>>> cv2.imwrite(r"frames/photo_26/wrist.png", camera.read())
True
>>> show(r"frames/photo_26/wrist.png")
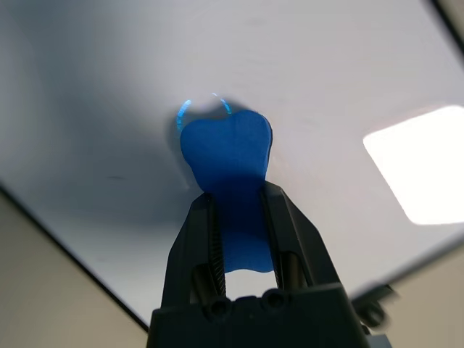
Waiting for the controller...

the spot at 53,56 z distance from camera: 14 centimeters
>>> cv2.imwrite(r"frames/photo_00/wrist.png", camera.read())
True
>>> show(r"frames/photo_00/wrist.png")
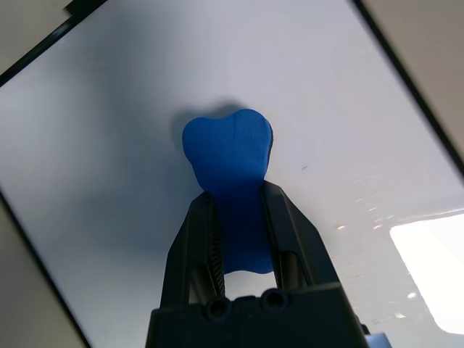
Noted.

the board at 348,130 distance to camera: 15 centimeters
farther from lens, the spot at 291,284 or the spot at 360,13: the spot at 360,13
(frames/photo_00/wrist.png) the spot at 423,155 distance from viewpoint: 15 centimeters
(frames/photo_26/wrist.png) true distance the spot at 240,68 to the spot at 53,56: 9 centimeters
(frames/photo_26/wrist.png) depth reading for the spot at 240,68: 14 centimeters
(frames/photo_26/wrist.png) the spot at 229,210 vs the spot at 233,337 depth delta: 7 centimeters
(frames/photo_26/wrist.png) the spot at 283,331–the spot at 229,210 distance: 7 centimeters
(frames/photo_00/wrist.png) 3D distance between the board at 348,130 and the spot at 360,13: 6 centimeters
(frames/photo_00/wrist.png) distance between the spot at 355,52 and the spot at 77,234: 20 centimeters
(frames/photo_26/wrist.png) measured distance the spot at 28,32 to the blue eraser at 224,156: 11 centimeters
